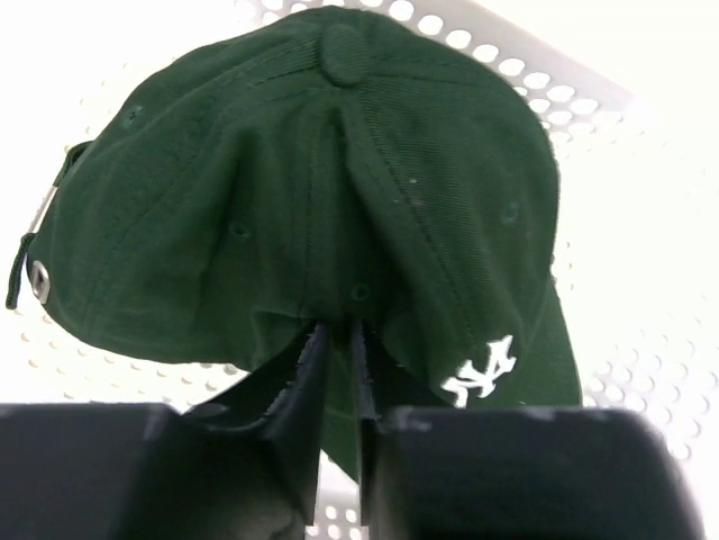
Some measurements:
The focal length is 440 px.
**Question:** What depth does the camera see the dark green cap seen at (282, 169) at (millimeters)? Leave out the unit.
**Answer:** 118

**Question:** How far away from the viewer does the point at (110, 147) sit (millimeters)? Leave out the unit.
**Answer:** 129

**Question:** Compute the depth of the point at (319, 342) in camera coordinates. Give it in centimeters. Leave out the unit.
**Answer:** 12.3

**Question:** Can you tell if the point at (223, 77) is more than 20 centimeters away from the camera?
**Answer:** No.

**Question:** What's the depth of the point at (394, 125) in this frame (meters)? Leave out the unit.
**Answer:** 0.118

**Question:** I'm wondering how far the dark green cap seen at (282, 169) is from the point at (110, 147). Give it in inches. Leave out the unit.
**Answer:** 2.2

